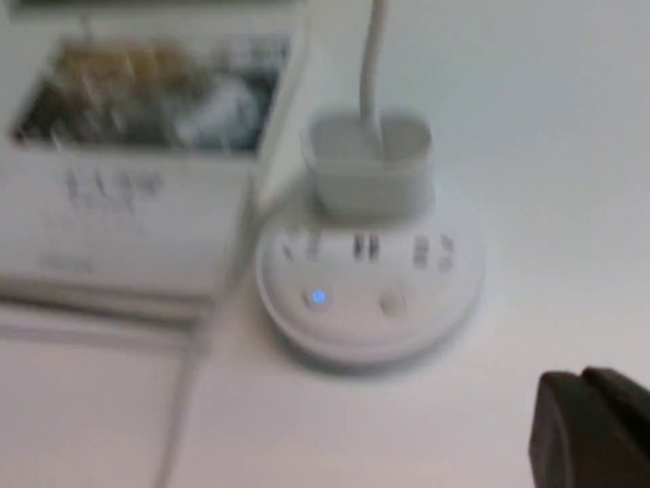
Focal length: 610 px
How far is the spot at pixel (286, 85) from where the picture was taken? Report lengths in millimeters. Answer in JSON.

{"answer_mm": 436}

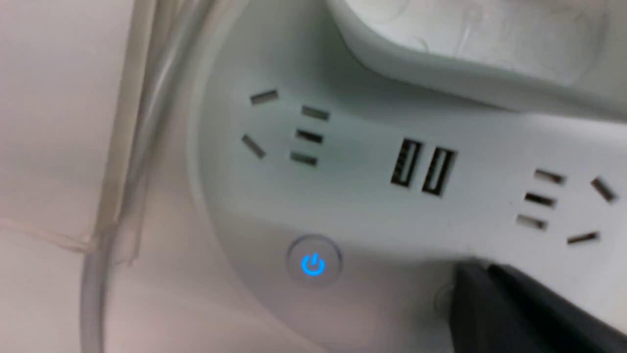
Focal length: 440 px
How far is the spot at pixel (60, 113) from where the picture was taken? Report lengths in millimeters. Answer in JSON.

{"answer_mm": 116}

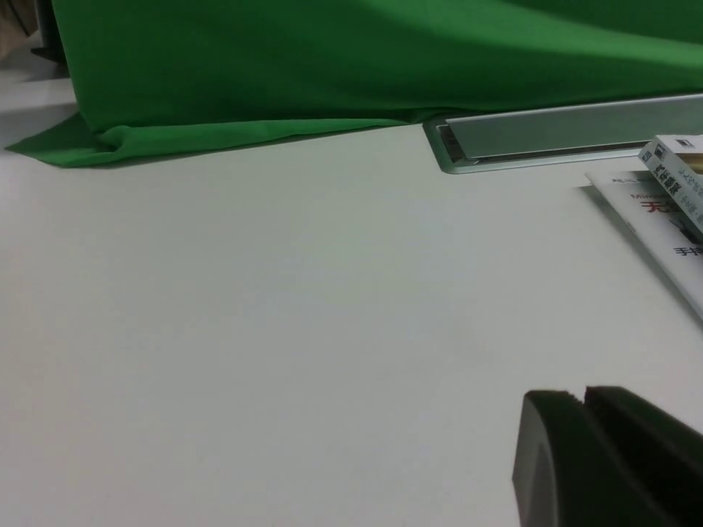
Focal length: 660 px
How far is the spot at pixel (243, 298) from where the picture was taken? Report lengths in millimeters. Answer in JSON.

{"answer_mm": 416}

